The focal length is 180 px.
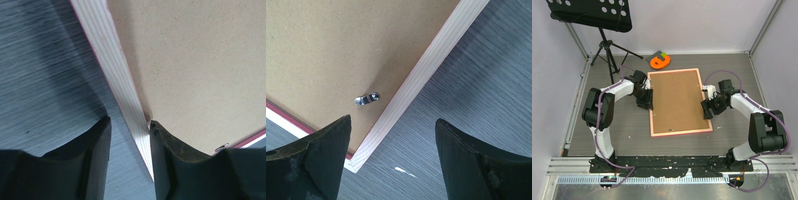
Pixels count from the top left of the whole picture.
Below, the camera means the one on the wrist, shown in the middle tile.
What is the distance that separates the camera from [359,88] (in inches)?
6.22

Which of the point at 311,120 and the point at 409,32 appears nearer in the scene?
the point at 409,32

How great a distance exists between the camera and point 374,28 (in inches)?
5.33

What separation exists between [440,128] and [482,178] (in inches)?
2.43

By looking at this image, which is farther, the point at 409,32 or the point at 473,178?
the point at 409,32

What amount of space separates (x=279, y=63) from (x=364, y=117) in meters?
0.09

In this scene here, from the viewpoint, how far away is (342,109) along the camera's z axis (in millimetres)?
171

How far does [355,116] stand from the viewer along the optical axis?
0.17 metres

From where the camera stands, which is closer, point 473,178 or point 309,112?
point 473,178

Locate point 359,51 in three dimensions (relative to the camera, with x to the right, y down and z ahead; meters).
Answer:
(-0.031, -0.039, 0.144)

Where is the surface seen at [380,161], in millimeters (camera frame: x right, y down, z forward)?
(-22, 70, 206)

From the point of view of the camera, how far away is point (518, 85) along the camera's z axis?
0.14 meters

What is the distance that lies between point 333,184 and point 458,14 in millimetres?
131

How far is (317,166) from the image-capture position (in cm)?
8.7

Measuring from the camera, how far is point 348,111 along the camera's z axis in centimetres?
17.1

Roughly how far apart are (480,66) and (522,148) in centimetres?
8.8

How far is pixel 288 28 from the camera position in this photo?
0.483ft

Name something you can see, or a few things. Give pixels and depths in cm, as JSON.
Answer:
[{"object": "small metal turn clip", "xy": [367, 99], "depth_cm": 15.9}]
